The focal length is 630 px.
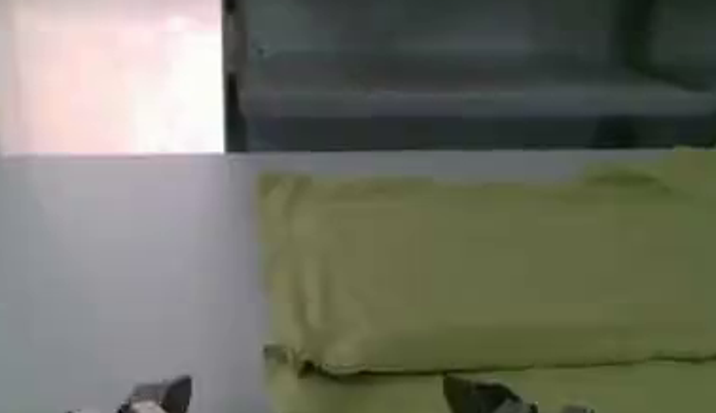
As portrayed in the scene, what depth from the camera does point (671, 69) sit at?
1497mm

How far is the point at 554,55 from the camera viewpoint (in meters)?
1.568

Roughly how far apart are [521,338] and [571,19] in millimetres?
1398

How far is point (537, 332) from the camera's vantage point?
0.319 m

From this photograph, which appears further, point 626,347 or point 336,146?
point 336,146

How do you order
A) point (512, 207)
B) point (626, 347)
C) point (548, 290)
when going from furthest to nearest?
point (512, 207) > point (548, 290) > point (626, 347)

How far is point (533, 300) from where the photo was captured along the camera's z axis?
1.153 feet

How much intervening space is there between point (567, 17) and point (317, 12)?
23.24 inches

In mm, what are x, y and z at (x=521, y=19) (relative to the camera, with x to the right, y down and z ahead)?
(374, -432, 1528)

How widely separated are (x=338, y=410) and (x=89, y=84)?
5.179ft

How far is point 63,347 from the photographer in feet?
0.913

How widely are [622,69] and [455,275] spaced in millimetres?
1270

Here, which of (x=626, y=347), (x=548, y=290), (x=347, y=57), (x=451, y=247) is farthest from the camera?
(x=347, y=57)

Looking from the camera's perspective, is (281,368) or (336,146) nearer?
(281,368)

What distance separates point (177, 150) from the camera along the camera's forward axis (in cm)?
168.8

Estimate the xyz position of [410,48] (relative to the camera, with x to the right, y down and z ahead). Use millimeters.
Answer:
(116, -369, 1507)

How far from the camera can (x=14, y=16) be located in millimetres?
1515

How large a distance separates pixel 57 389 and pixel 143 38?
1.483m

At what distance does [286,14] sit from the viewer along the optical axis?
1.415 metres

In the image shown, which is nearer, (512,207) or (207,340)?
(207,340)

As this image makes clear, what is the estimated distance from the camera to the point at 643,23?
1555 mm

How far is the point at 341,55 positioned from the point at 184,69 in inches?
17.72

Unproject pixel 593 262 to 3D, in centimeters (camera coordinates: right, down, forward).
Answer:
(14.2, 3.5, 39.9)
